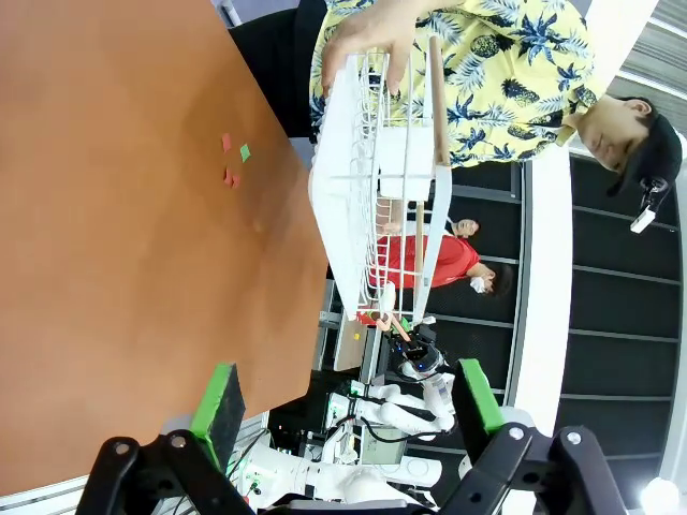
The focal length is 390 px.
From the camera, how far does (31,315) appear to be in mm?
249

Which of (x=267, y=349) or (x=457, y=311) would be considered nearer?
(x=267, y=349)

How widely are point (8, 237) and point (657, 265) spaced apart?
186.02 inches

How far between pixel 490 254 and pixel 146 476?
13.095ft

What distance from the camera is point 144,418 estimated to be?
0.411 metres

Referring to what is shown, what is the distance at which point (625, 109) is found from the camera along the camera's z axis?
0.631 m

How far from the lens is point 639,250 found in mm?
3304

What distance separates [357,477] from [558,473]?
96.3 cm

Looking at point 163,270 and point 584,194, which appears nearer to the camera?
point 163,270

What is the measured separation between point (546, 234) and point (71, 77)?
3.988 metres

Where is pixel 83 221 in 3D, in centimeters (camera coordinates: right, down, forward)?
(-24.1, -3.9, 30.3)

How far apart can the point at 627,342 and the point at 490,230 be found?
1.907m

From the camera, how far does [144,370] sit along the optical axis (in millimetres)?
414

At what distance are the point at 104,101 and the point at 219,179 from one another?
256 millimetres

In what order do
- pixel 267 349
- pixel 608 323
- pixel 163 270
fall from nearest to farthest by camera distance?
1. pixel 163 270
2. pixel 267 349
3. pixel 608 323

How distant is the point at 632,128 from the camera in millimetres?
615

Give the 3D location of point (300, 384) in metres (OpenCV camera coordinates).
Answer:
(-0.128, 0.361, 1.115)

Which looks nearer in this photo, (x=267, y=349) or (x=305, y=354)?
(x=267, y=349)

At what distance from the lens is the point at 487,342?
11.423ft

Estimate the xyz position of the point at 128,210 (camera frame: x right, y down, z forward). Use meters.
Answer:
(-0.227, -0.055, 0.366)

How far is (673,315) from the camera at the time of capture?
10.069 feet

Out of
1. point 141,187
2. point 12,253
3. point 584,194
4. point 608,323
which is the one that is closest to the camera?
point 12,253

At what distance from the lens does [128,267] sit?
0.376 m
